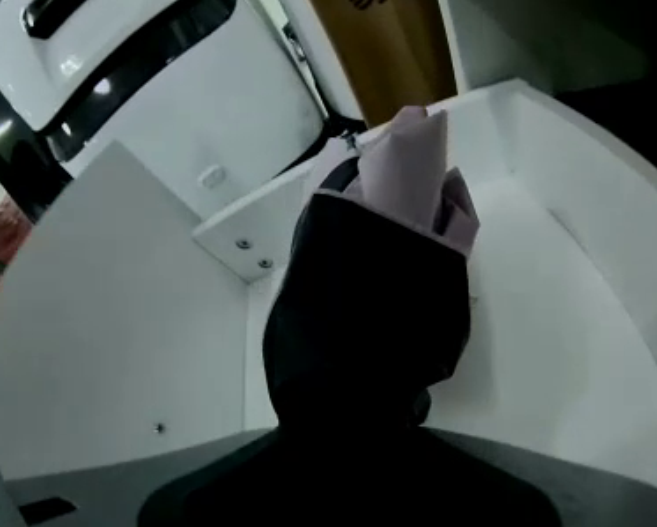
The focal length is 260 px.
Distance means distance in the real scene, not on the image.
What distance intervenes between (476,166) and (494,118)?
4.5 centimetres

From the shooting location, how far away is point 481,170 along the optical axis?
22.0 centimetres

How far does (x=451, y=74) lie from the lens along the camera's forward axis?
0.272 metres

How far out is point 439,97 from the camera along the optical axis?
0.985ft

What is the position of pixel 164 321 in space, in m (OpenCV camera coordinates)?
(-0.135, 0.045, 0.197)

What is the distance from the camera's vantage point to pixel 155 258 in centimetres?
21.0

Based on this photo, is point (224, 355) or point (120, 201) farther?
point (224, 355)

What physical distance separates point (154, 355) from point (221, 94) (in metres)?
0.581

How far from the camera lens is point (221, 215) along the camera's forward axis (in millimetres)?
252

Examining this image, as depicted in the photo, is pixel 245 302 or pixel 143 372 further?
pixel 245 302

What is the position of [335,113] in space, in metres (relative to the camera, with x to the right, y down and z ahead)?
(0.017, -0.433, 0.725)

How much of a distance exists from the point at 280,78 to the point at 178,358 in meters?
0.650

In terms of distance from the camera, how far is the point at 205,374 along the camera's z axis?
214mm

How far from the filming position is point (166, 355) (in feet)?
0.612

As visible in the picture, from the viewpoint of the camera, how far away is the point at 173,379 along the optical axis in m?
0.183

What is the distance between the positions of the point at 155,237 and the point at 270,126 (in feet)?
1.687

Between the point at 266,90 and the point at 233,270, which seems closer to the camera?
the point at 233,270

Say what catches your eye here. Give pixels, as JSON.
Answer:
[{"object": "umbrella", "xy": [369, 316]}]
